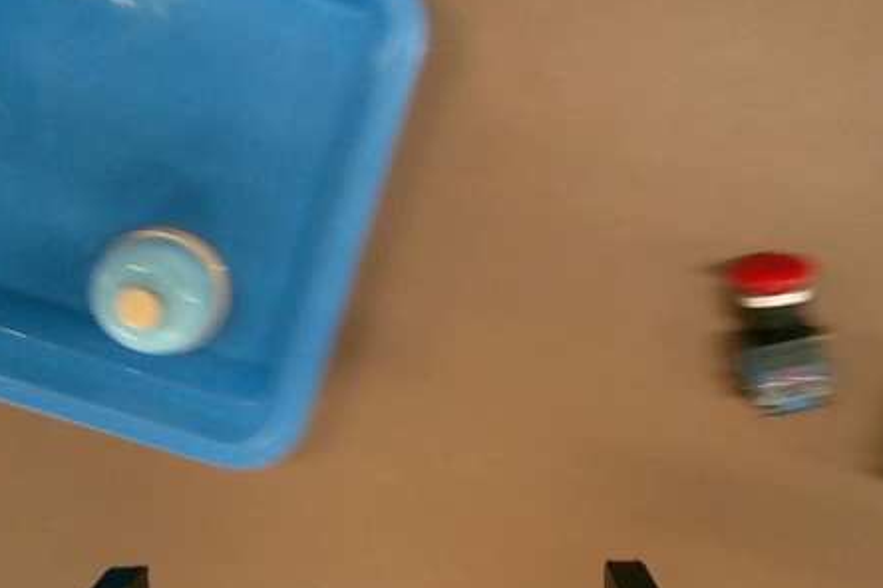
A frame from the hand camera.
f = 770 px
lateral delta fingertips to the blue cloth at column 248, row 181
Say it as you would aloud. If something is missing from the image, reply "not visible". not visible
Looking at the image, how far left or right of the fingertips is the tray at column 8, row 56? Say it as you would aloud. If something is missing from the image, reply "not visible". nineteen centimetres left
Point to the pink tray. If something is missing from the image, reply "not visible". not visible
